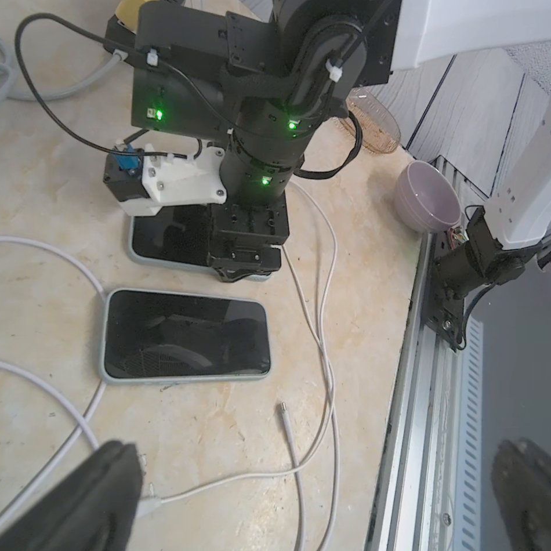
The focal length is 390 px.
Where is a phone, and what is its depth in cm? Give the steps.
Pixel: (174, 337)
Edge pixels: (103, 335), (268, 337)
Apparent span = √((268 − 103)² + (337 − 335)²) = 165 px
Physical span ≈ 14.4 cm
Distance from the camera = focal length × physical span / apparent span = 390 × 14.4 / 165 = 34.0 cm
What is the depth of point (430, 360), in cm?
49.3
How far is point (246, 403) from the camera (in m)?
0.344
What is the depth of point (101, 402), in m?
0.287
